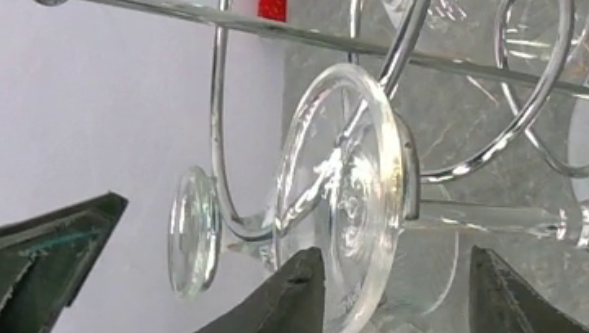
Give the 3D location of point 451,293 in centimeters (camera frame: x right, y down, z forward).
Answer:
(11.9, 9.6, 51.9)

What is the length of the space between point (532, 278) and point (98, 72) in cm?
59.1

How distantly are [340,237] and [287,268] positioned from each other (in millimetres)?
43

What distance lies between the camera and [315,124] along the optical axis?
191 millimetres

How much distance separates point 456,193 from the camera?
525 mm

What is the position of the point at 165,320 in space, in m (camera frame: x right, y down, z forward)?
(-0.146, 0.180, 0.848)

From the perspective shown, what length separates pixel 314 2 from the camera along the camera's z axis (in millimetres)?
803

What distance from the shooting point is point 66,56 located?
84.6 centimetres

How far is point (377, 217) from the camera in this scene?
0.147 meters

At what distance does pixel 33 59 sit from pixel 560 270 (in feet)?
2.090

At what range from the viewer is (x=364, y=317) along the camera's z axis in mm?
141

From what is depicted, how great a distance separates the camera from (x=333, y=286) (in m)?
0.167

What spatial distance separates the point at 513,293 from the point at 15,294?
12.16 inches

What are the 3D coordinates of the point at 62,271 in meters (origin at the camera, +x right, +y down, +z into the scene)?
(-0.113, 0.053, 0.371)

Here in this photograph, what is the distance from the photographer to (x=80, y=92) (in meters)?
0.847

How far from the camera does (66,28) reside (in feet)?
2.791

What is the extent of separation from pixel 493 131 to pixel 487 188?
0.041 meters

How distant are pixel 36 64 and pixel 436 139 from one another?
491 millimetres
